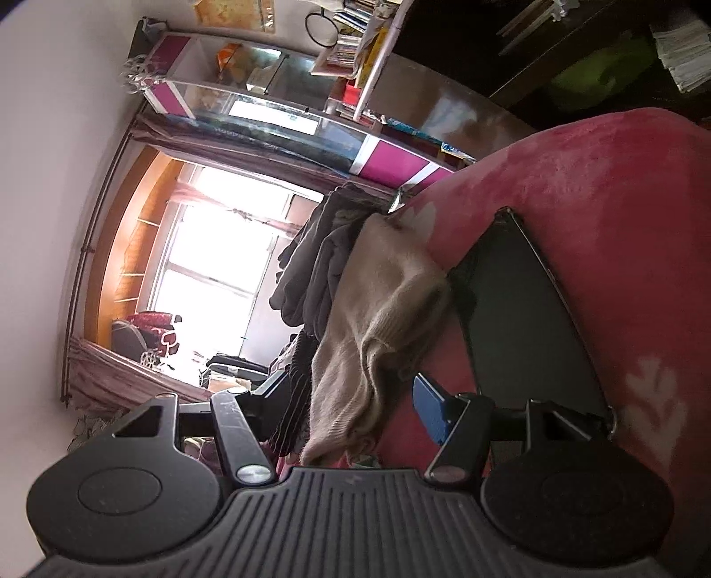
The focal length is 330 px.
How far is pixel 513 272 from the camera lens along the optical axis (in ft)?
0.578

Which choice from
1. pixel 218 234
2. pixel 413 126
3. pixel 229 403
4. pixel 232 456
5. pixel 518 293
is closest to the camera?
pixel 232 456

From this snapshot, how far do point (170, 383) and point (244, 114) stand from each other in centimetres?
204.7

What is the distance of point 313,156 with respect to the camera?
6.590ft

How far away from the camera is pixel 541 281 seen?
6.02 inches

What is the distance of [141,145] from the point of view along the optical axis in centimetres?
206.7

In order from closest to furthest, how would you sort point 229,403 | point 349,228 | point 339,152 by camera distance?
point 229,403, point 349,228, point 339,152

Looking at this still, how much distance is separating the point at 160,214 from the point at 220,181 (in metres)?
0.787

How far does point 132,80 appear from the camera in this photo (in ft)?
3.921

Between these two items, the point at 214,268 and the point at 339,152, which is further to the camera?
the point at 214,268

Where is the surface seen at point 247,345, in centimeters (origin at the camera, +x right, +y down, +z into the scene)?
(-115.7, 49.4, 350.4)

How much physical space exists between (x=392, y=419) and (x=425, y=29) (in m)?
0.821

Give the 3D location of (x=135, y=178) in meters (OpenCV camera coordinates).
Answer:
(-1.739, -0.981, 2.103)

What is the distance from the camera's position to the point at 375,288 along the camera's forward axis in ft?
1.004

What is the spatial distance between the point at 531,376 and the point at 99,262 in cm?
293.6

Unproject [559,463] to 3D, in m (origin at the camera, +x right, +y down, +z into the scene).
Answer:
(0.042, 0.033, 0.052)

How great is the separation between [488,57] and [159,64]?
168.9 cm

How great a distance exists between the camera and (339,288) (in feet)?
1.350

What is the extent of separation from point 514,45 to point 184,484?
2.972 ft

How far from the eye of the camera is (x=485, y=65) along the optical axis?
61.8 centimetres

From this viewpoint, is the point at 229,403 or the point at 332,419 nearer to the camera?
the point at 229,403

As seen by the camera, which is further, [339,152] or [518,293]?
[339,152]

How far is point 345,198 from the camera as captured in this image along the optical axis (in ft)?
1.615
